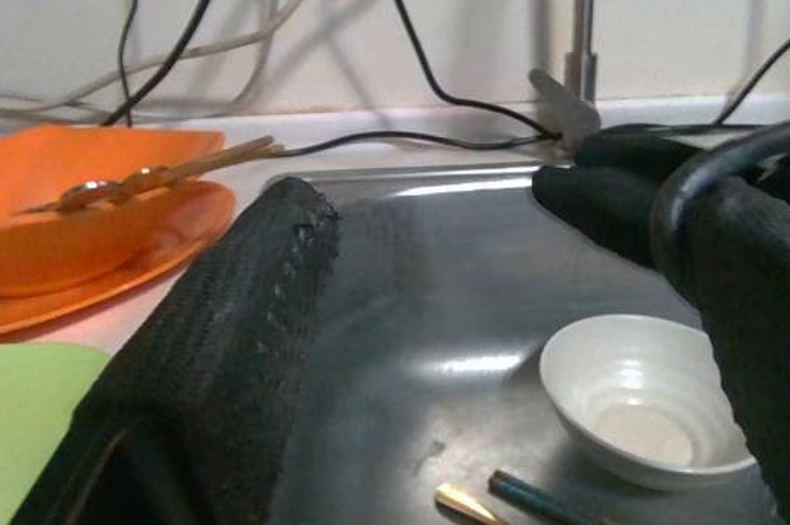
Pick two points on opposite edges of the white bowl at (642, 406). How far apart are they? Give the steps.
Physical span ≈ 14.1 cm
Edges: (608, 316), (674, 489)
Apparent span = √((674 − 608)² + (489 − 316)²) = 185 px
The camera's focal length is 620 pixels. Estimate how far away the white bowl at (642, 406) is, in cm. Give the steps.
Depth = focal length × physical span ÷ apparent span = 620 × 14.1 ÷ 185 = 47.3 cm
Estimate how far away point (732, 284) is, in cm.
8.2
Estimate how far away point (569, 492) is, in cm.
42.2
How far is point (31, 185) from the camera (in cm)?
40.0
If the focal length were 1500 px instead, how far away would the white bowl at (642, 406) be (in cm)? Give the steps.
Depth = focal length × physical span ÷ apparent span = 1500 × 14.1 ÷ 185 = 114.3 cm
